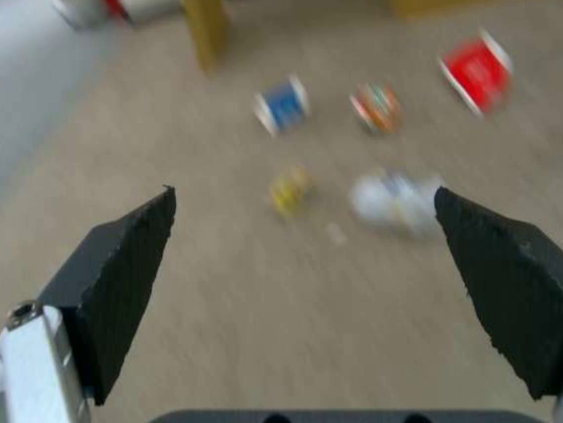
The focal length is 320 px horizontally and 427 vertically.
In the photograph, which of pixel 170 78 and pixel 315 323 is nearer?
pixel 315 323

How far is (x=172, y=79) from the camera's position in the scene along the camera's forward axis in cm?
106.0

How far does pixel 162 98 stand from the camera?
1.00m

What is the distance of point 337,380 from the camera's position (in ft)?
1.39

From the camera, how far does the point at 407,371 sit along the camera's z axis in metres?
0.41

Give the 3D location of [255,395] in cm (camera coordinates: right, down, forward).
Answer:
(-3.7, 18.8, 43.6)

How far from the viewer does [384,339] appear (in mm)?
441

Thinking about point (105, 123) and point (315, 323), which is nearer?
point (315, 323)

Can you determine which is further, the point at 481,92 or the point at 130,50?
the point at 130,50

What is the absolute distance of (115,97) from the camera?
42.69 inches

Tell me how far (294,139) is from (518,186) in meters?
0.44

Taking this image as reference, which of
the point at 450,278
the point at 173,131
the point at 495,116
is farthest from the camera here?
the point at 173,131

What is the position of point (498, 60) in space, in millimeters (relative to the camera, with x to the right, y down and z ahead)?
(461, -242, 662)

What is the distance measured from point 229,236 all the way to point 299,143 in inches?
9.40

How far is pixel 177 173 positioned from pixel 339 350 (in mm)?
502

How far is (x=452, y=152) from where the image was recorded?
1.995 feet

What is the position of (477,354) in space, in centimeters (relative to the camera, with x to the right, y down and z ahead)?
(25.1, 13.7, 40.6)

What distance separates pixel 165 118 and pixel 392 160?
2.136 ft

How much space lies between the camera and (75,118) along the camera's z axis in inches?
41.61

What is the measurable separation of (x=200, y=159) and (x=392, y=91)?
1.592 feet

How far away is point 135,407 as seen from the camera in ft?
1.51

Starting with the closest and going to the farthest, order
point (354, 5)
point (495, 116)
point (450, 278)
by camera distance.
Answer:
point (450, 278)
point (495, 116)
point (354, 5)

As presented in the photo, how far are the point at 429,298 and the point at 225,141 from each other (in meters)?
0.54
